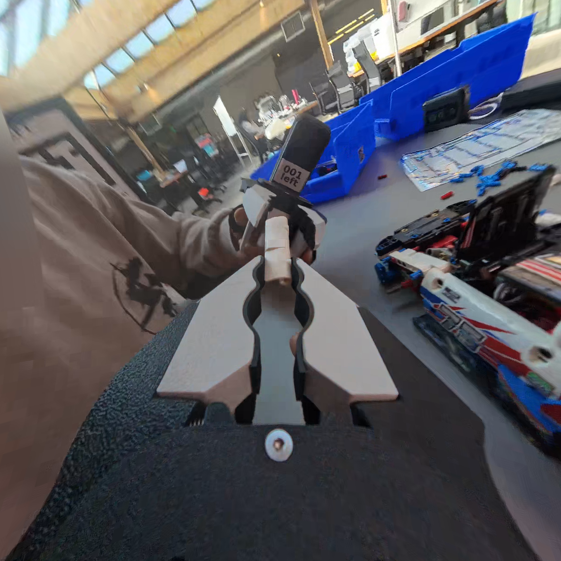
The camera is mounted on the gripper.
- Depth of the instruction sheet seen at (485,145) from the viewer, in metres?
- Around 0.364 m.
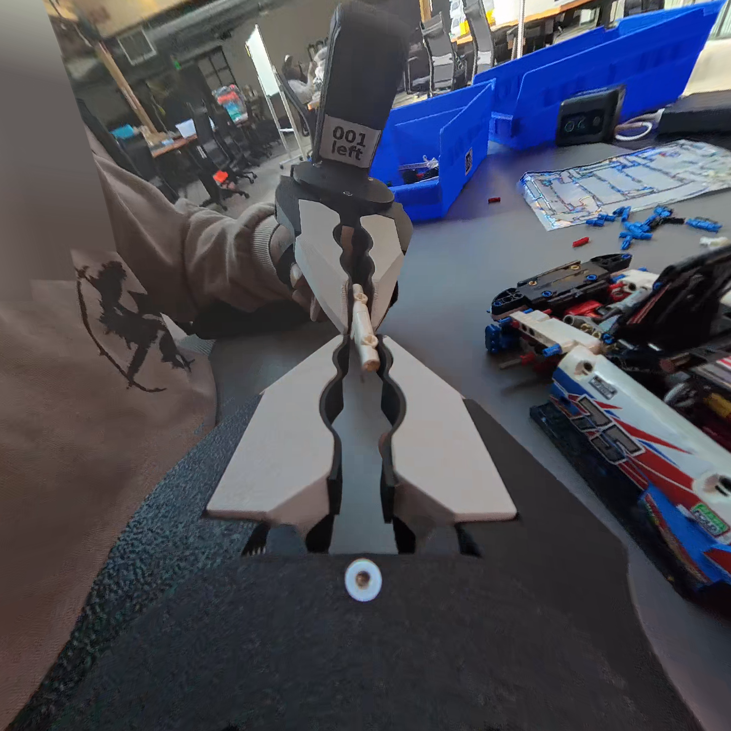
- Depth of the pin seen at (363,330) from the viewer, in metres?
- Around 0.132 m.
